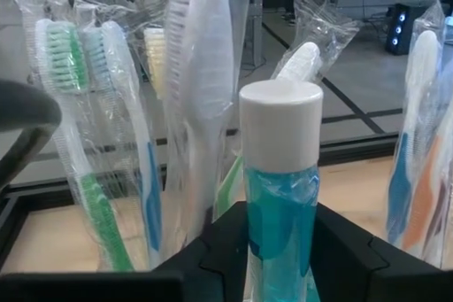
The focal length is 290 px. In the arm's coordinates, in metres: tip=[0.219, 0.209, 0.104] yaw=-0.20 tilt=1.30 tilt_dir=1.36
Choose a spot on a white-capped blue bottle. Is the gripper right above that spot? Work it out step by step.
White-capped blue bottle: at (279, 222)
Going straight down, the gripper lands at: (278, 212)
Error right in the picture ~ -0.002 m
Error up in the picture ~ -0.024 m
Picture right, in the arm's axes = (cos(yaw), sin(yaw)) = (cos(-0.20), sin(-0.20)) = (0.980, -0.199)
Picture up, in the arm's axes = (-sin(yaw), cos(yaw)) = (0.199, 0.980)
Move = error right * picture right + error up * picture up = -0.002 * (0.980, -0.199) + (-0.024) * (0.199, 0.980) = (-0.007, -0.023) m
Goal = tip + move = (0.219, 0.209) + (-0.007, -0.023) = (0.212, 0.186) m
Length of the move = sqrt((-0.007)**2 + (-0.023)**2) = 0.024 m
Lined up (within 0.02 m)? 0.024 >= 0.02, so no
